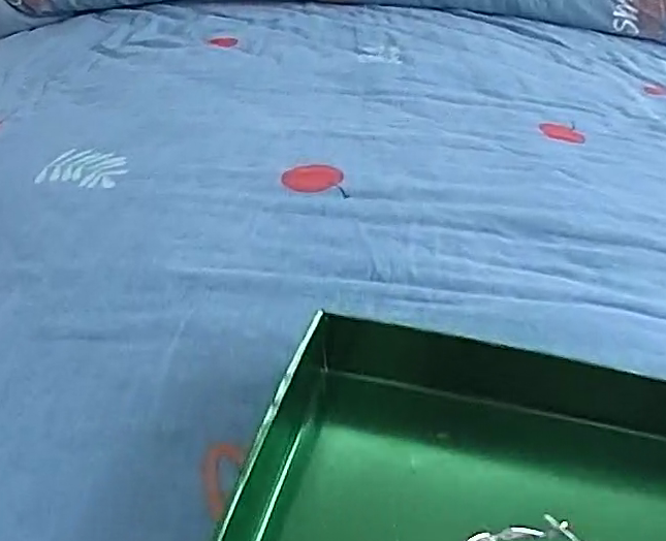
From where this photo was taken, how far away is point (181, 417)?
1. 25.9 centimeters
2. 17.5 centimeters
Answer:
1
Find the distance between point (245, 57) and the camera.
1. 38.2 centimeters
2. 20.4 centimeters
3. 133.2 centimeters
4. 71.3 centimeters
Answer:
4
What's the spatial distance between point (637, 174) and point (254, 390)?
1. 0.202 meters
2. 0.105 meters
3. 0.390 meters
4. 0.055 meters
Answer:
3
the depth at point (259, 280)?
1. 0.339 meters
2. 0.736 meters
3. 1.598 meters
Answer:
1
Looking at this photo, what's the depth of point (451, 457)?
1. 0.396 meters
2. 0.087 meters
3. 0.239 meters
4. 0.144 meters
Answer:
3
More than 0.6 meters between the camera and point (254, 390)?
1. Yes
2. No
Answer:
2
